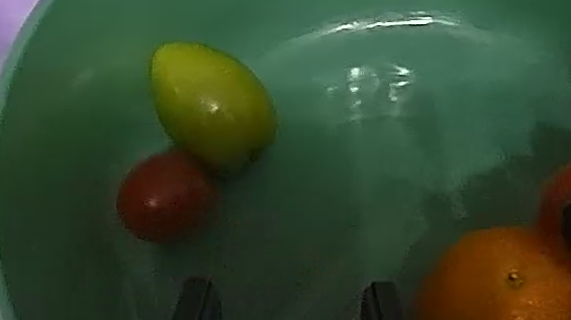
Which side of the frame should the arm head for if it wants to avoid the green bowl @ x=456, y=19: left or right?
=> Left.
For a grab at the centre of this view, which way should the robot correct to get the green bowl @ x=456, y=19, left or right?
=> Right.
